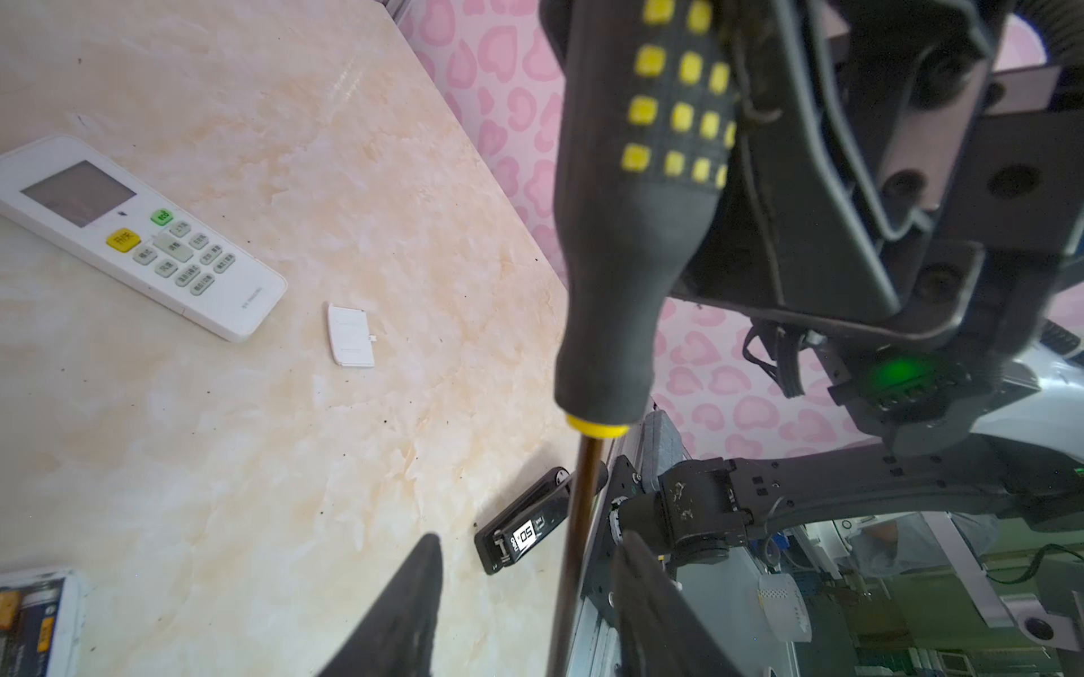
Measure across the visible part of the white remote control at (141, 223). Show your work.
True size ≈ 5.7 cm
Edge pixels: (112, 276), (159, 193)
Size in pixels = √((159 - 112)² + (276 - 193)²) = 95 px
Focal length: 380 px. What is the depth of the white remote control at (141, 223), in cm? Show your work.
Depth = focal length × true size / size in pixels = 380 × 5.7 / 95 = 22.8 cm
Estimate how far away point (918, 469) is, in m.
0.304
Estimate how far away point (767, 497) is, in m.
0.355
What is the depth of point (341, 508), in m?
0.252
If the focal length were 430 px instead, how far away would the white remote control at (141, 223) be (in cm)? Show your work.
Depth = focal length × true size / size in pixels = 430 × 5.7 / 95 = 25.8 cm
